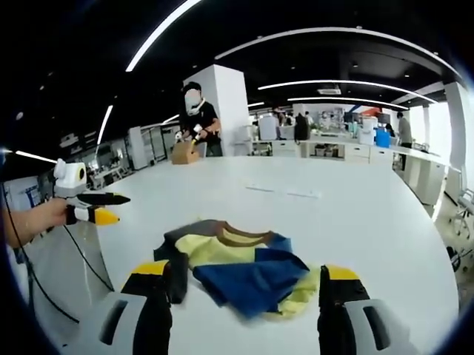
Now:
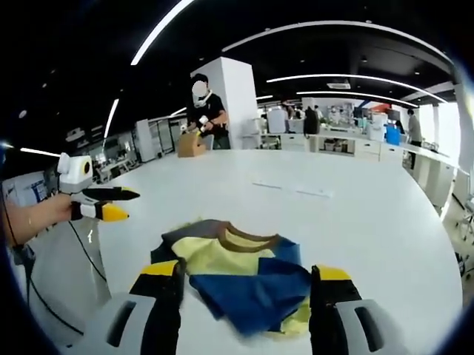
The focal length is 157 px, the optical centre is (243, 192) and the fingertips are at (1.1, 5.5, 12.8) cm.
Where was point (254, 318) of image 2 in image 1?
[254, 301]
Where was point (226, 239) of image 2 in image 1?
[224, 236]
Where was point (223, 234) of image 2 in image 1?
[221, 232]
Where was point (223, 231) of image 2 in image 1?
[220, 230]
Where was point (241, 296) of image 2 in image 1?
[241, 281]
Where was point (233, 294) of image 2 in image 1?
[234, 280]
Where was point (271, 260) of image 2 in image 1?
[266, 250]
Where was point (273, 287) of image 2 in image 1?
[269, 272]
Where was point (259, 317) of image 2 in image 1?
[258, 300]
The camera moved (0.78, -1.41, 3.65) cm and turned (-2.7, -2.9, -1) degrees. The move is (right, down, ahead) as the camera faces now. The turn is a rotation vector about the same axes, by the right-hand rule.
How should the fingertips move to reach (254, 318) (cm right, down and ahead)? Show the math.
Match in image 1: (254, 301)
Lens distortion: too large to triangulate
Depth by eye ≈ 14.9 cm
Right of the camera ≈ 1.4 cm
Down from the camera ≈ 15.8 cm
Offset = (right, down, depth) − fingertips = (1.4, 15.8, 14.9) − (1.1, 5.5, 12.8) = (0.3, 10.3, 2.1) cm
Between the fingers? no
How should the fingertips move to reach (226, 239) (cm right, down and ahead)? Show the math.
Match in image 1: (224, 236)
Lens distortion: small
Without the rotation = (224, 236) rotated by (2.7, 2.9, 1) degrees = (232, 228)
Parallax in y = 228 − 239 = -11 px
Pixels from centre = 228 − 192 = 36 px
Depth = (focal length × move down − pixels from centre × move ahead) / parallax = (157 × (-1.41) − 36 × 3.65) / (-11) = (-221.37 − 131.4) / (-11) = -352.77 / (-11) = 32.1 cm
Right of the camera ≈ -3.5 cm
Down from the camera ≈ 9.9 cm
Offset = (right, down, depth) − fingertips = (-3.5, 9.9, 32.1) − (1.1, 5.5, 12.8) = (-4.6, 4.4, 19.3) cm
Between the fingers? no
